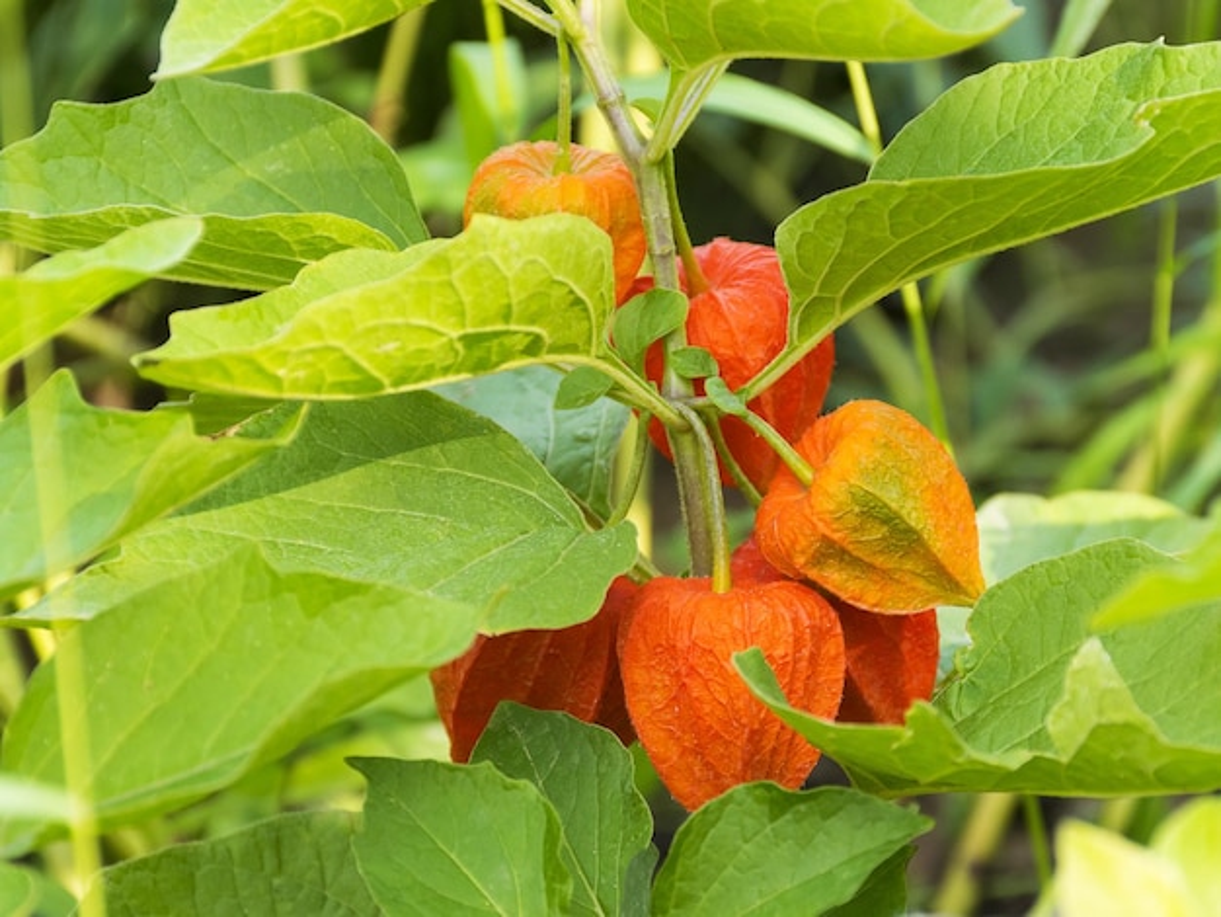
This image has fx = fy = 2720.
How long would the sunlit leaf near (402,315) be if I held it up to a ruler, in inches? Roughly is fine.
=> 3
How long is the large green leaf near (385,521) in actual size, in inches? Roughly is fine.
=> 5
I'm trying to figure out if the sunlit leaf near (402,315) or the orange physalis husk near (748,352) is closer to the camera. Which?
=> sunlit leaf
